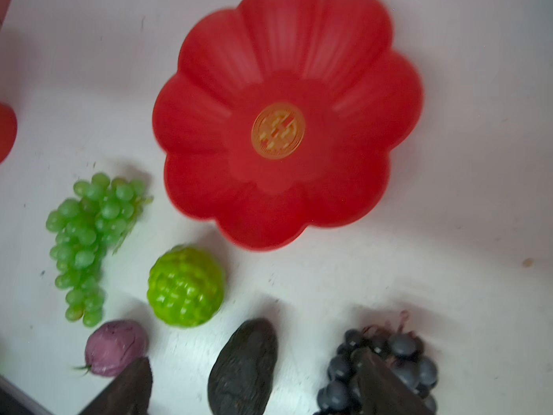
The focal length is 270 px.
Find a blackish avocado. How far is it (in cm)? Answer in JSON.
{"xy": [242, 376], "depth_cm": 22.5}
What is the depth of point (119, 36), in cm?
39.0
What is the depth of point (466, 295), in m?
0.24
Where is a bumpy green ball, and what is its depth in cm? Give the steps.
Location: (185, 286)
Opposite edges: (148, 280), (224, 293)
Apparent size = √((224 - 148)² + (293 - 280)²) = 77 px
True size ≈ 7.2 cm
Distance = focal length × true size / apparent size = 270 × 7.2 / 77 = 25.2 cm
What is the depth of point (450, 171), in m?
0.25
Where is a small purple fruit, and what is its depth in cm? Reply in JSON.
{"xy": [115, 348], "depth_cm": 26.9}
